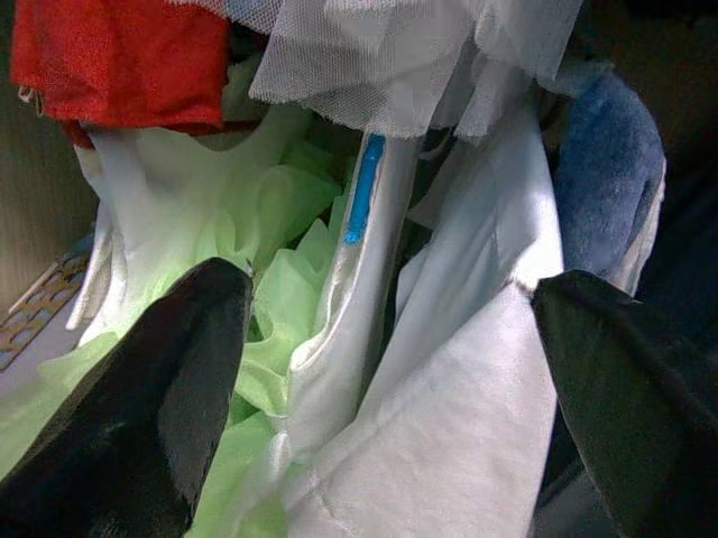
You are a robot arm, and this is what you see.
The camera is separated from the surface at (456, 476) by 142 millimetres.
In the depth comparison of the surface at (127, 473) and the surface at (25, 334), the closer one is the surface at (127, 473).
The surface at (189, 450) is at a depth of 67 millimetres.
The scene depth at the surface at (636, 476) is 68 millimetres.
From the viewpoint of this photo, the surface at (496, 342) is 133 millimetres away.
